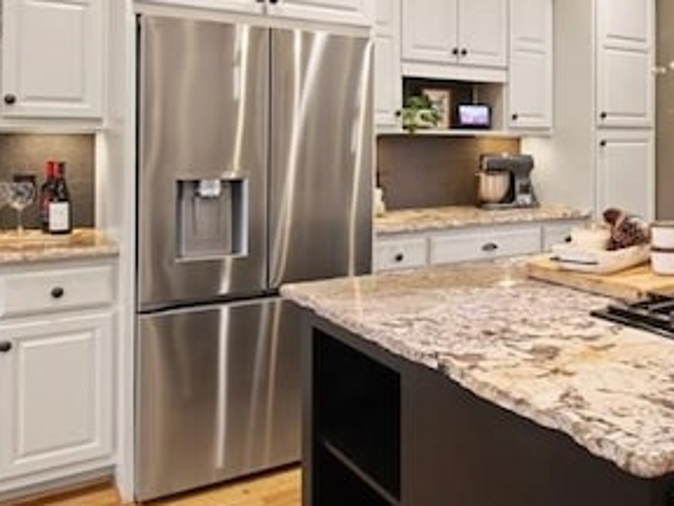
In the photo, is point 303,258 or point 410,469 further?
point 303,258

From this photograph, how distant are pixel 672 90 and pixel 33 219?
3511mm

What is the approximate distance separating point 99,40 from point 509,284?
2080mm

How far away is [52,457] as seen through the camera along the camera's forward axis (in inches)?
121

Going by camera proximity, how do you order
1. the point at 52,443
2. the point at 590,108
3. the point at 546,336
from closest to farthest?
the point at 546,336
the point at 52,443
the point at 590,108

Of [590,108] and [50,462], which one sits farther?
[590,108]

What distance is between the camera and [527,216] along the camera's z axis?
3856mm

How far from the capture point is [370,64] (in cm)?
319

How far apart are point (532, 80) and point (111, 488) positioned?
2954 millimetres

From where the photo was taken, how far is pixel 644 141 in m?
4.17

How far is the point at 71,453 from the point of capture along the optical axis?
3.11 metres

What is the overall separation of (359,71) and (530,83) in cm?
145

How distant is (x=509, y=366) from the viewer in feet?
4.23

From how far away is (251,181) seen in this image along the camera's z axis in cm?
302

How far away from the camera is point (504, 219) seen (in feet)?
12.3

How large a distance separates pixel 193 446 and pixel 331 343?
1258 millimetres

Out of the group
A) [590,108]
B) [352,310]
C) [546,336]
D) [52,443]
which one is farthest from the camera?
[590,108]

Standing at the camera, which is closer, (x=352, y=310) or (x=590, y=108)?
(x=352, y=310)

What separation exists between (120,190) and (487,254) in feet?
5.98

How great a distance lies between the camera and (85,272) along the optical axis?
119 inches

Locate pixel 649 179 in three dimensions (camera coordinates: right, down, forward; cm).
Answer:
(197, -45, 424)

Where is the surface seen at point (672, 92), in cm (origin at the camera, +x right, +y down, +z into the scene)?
(207, -98, 406)

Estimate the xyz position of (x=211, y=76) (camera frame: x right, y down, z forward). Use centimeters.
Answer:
(-48, -70, 290)
